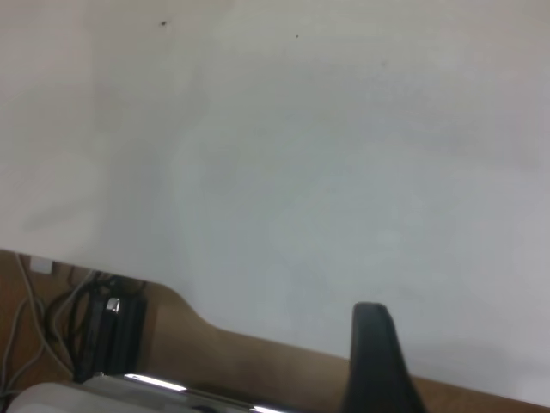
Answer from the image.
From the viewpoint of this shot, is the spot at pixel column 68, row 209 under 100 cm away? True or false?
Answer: True
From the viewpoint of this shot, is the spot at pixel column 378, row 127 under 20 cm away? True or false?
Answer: False
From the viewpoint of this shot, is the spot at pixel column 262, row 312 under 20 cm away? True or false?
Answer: False
